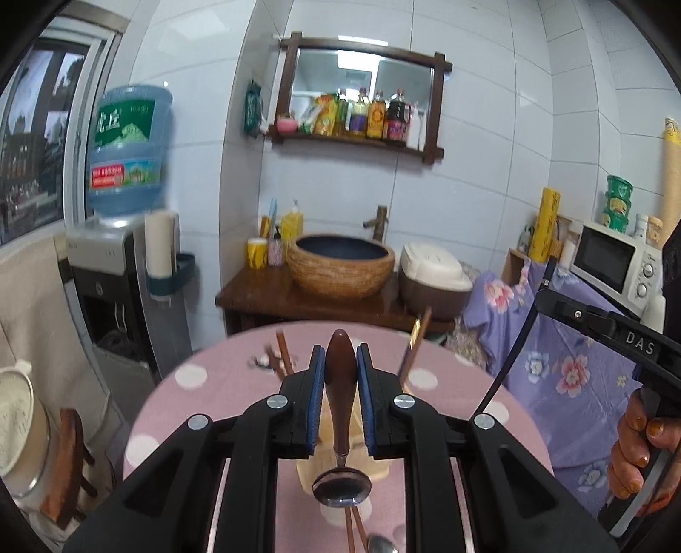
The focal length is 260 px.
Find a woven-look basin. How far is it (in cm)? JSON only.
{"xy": [332, 266], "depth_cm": 76.2}
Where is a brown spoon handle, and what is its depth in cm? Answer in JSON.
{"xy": [341, 361], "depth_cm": 11.6}
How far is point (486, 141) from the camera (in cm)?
96.7
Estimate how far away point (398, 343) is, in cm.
66.3
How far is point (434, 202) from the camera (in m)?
1.101
